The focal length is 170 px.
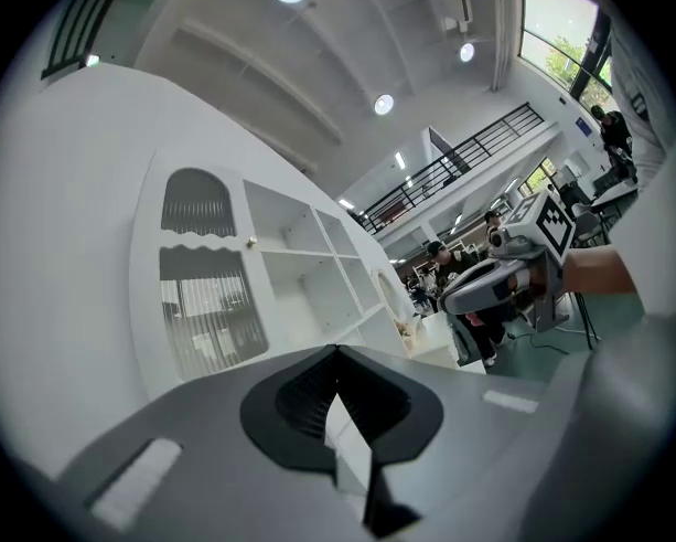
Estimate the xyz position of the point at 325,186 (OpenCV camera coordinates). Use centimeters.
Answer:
(-38.6, -275.4, 502.0)

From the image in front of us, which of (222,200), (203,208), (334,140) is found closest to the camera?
(203,208)

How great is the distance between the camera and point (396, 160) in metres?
4.716

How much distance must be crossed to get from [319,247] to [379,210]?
4358 mm

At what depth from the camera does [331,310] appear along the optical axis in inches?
30.12

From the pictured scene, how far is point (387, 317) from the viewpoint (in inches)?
36.49

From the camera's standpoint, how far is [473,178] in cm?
298.2

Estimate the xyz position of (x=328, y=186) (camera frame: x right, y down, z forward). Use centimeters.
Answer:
(-31.5, -275.4, 502.4)

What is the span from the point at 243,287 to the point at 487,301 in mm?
415

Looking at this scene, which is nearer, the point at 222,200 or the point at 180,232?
the point at 180,232

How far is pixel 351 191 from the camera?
5437 mm

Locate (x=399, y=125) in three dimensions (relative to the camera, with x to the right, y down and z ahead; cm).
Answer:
(179.9, -418.6, 371.4)

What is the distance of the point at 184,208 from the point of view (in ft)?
0.944

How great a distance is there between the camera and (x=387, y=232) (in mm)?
4205

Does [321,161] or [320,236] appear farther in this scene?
[321,161]

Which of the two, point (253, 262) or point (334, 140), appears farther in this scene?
point (334, 140)

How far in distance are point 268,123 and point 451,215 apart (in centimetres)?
572.0

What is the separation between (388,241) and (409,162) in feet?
10.709

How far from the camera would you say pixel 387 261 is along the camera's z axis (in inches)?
103.58

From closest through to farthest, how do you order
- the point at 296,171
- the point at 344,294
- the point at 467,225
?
the point at 344,294
the point at 296,171
the point at 467,225

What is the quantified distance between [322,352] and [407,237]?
483.1cm

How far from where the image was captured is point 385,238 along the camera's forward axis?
431.2 cm

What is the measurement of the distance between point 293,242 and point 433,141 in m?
6.249
